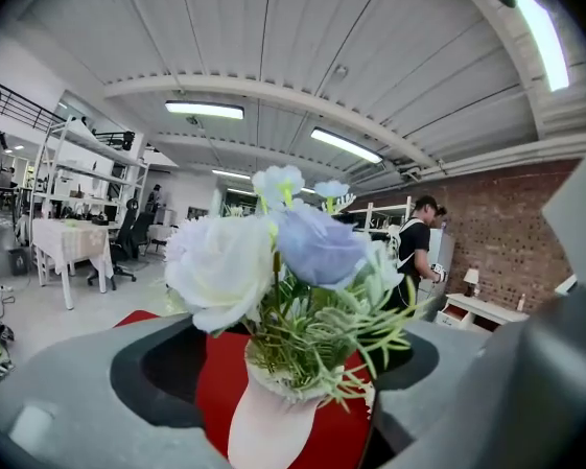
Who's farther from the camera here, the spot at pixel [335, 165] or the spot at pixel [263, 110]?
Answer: the spot at pixel [335, 165]
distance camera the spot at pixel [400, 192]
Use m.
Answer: 3.10 m
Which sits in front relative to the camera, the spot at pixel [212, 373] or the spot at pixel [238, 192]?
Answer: the spot at pixel [212, 373]
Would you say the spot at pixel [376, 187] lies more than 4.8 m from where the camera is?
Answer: no
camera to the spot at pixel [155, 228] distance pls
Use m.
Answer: 2.54 m
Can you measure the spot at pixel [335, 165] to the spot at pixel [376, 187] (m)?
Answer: 1.18 m
